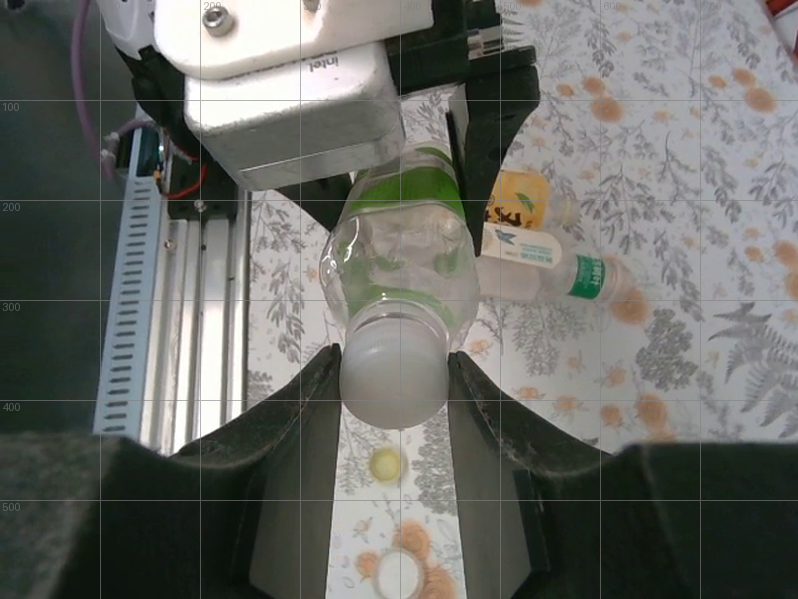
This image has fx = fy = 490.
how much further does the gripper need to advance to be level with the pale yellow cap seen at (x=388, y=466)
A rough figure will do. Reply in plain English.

The fingertips would come level with the pale yellow cap seen at (x=388, y=466) after a forward move of 8 centimeters.

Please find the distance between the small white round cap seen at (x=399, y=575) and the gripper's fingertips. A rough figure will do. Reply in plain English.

From the end effector fingertips to the small white round cap seen at (x=399, y=575) it is 32 centimeters.

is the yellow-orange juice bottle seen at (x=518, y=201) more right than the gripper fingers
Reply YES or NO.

YES

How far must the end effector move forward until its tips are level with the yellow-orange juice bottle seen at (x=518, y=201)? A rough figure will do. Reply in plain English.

The approach depth from the fingertips to the yellow-orange juice bottle seen at (x=518, y=201) is about 30 centimeters.

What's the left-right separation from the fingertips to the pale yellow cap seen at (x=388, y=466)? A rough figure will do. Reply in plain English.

The off-center distance of the pale yellow cap seen at (x=388, y=466) from the gripper centerline is 1 centimeter to the left.

